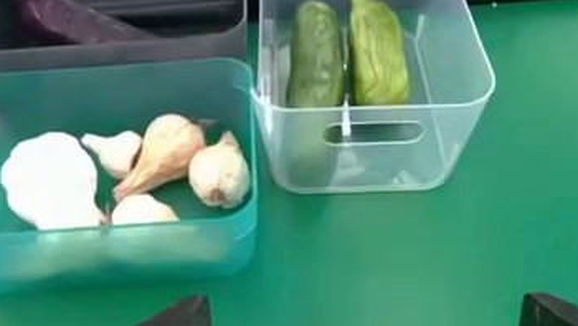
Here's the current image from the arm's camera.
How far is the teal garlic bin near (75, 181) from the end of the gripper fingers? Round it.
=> 27 cm
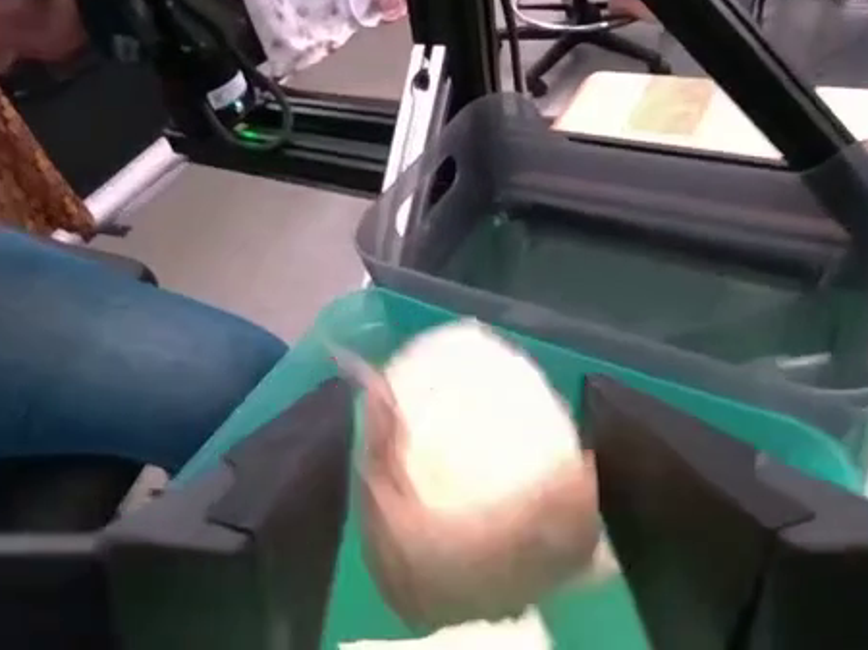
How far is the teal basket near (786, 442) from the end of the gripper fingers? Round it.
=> 14 cm
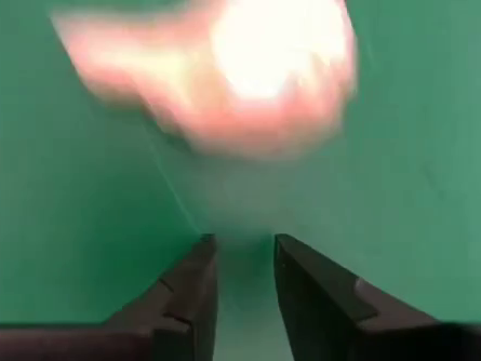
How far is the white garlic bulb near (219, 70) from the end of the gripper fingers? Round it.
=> 6 cm
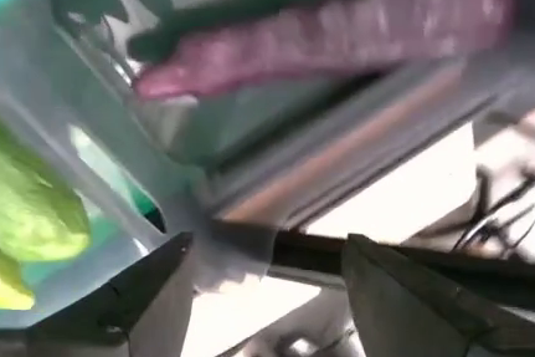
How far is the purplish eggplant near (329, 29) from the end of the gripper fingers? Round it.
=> 10 cm
